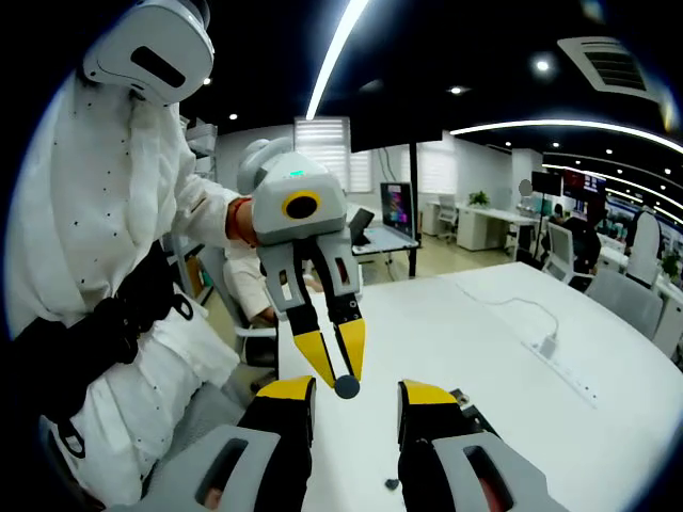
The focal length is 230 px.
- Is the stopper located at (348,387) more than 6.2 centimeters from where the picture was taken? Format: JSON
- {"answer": true}
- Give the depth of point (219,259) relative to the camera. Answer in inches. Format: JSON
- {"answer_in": 34.6}
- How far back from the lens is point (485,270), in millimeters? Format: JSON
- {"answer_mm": 891}
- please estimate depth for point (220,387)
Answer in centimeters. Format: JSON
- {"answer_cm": 24.3}
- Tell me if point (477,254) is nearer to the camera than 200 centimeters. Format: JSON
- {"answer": false}
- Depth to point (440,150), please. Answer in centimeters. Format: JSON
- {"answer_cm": 433.3}
